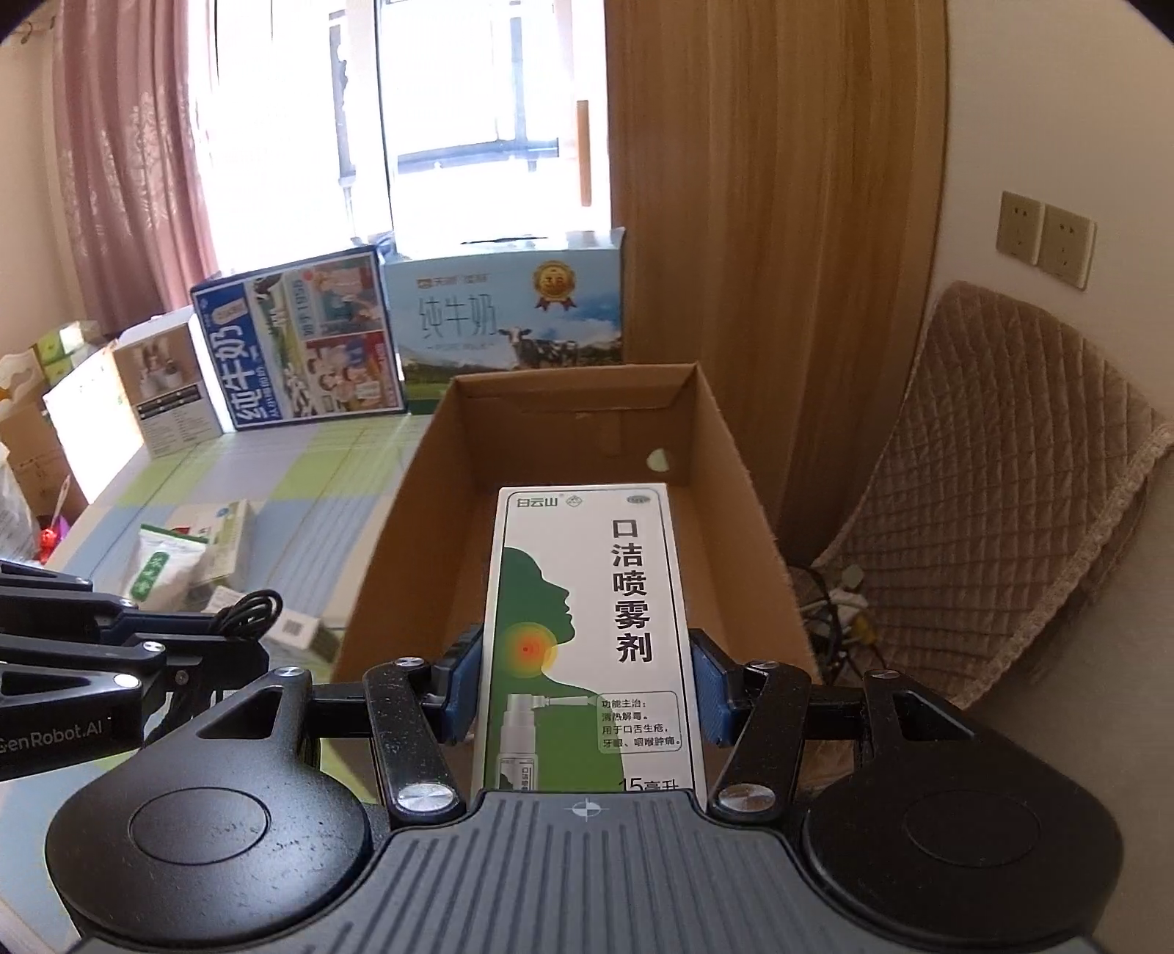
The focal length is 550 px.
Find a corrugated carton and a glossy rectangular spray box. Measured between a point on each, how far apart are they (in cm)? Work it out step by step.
Corrugated carton: at (412, 544), depth ≈ 33.6 cm
Glossy rectangular spray box: at (588, 624), depth ≈ 13.0 cm
Difference in the image plane ≈ 11.1 cm
Depth difference = 33.6 - 13.0 = 20.6 cm
Straight-line distance = √(difference in the image plane² + depth difference²) = √(11.1² + 20.6²) = 23.4 cm
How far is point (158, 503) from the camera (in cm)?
55.0
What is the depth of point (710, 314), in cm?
72.1
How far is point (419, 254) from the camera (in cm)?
56.9
